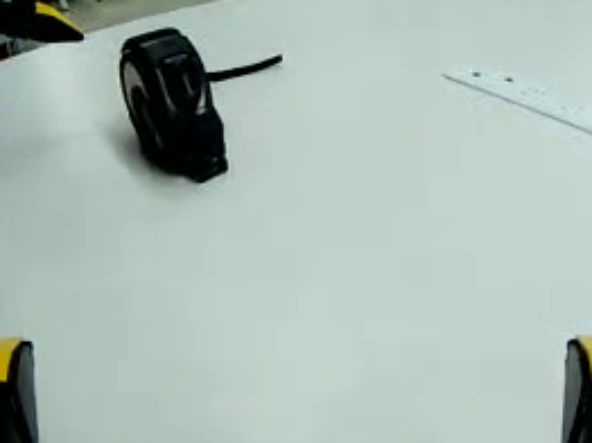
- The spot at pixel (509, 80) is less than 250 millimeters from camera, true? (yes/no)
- No.
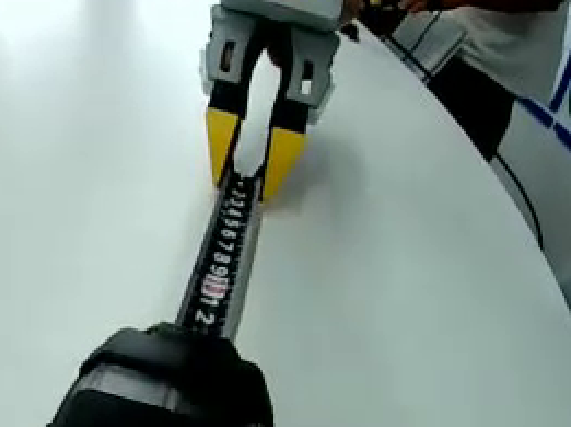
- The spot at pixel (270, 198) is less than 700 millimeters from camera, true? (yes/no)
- Yes.
